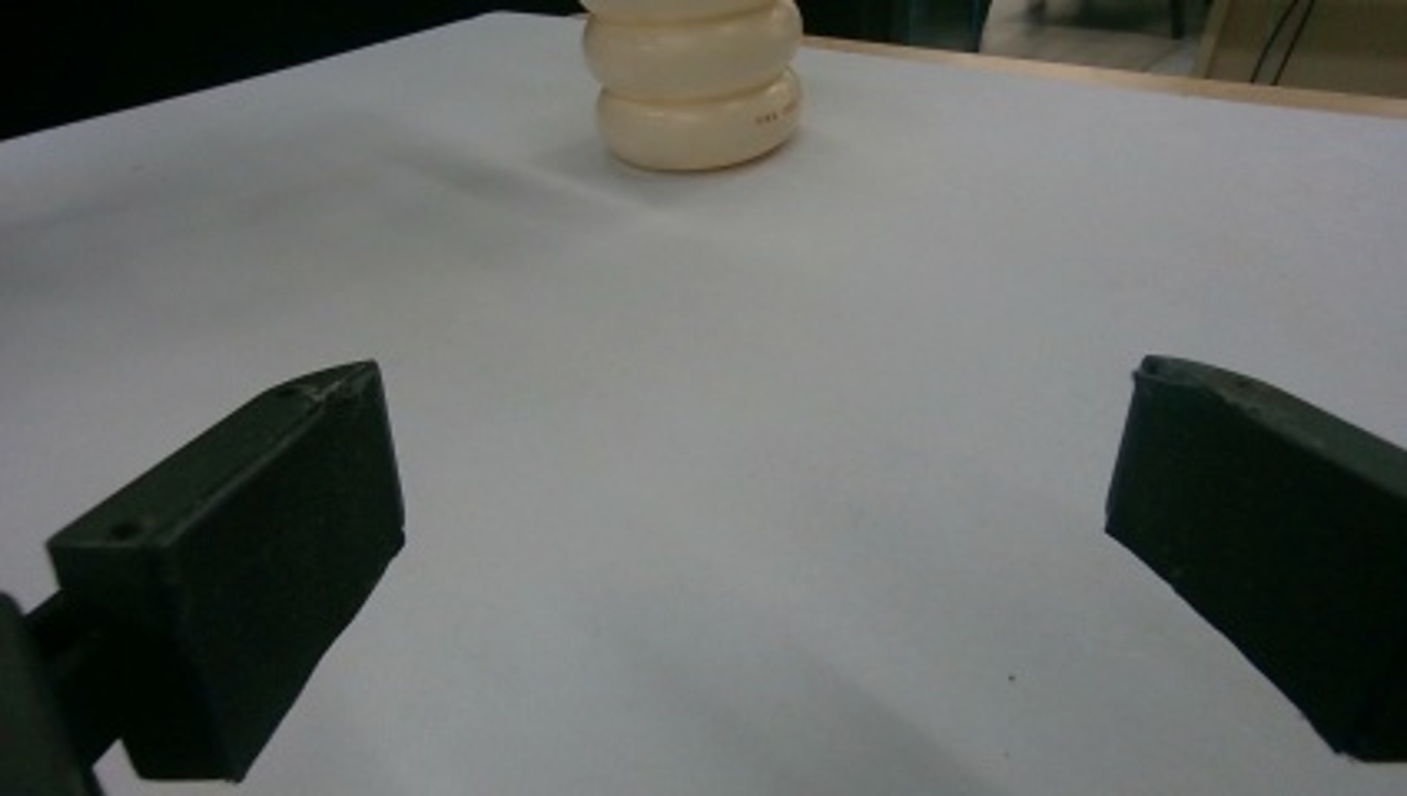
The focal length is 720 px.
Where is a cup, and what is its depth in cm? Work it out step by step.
Pixel: (695, 84)
Endpoints: (598, 86), (798, 86)
Span in pixels = 798 - 598 = 200 px
Actual span ≈ 9.2 cm
Distance from the camera = focal length · actual span / span in pixels = 720 · 9.2 / 200 = 33.1 cm
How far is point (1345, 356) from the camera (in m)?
0.195
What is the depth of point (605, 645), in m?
0.149
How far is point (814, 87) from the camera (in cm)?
42.4
